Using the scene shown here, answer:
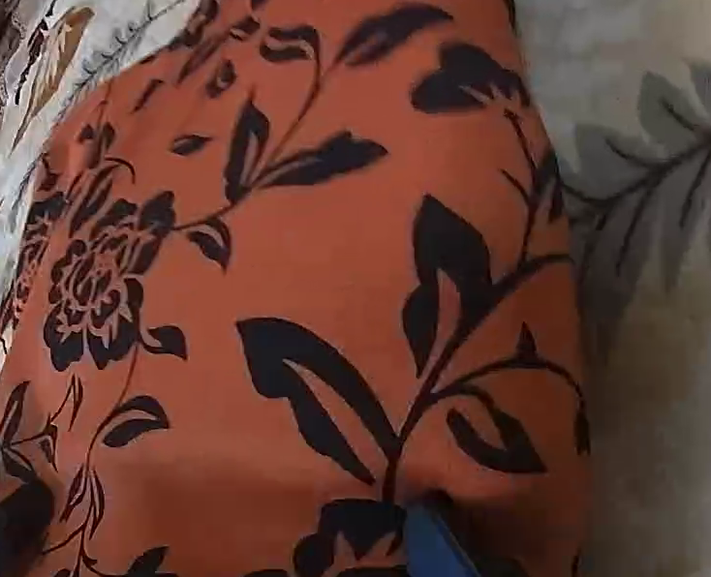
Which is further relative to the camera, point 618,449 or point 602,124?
point 602,124

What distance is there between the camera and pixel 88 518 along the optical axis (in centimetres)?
16.0

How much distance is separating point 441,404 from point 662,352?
0.182 feet

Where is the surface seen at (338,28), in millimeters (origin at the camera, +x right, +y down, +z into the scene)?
(-1, -73, 157)

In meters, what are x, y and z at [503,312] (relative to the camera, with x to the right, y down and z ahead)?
(0.029, 0.004, 0.112)

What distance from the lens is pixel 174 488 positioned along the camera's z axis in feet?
0.466

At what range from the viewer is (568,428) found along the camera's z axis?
0.106 m

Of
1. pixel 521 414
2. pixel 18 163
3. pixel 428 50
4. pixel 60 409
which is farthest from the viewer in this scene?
pixel 18 163

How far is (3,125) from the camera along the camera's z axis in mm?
586

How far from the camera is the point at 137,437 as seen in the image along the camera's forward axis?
0.512ft

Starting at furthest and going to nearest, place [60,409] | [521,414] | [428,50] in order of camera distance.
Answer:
[60,409] → [428,50] → [521,414]

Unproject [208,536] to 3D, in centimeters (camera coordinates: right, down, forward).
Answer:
(-3.4, 6.1, 13.3)

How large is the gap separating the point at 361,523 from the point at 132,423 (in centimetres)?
8.0

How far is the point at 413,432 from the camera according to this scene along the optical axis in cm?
11.3

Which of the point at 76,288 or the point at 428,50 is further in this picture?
the point at 76,288

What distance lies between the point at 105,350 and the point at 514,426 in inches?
5.39

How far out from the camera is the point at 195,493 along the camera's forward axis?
138 millimetres

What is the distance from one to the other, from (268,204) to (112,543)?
106mm

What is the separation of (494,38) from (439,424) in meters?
0.093

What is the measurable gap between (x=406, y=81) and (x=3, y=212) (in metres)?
0.467

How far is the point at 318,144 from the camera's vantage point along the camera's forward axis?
0.148 meters

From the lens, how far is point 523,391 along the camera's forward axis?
107mm

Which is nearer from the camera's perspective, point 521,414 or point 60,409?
point 521,414
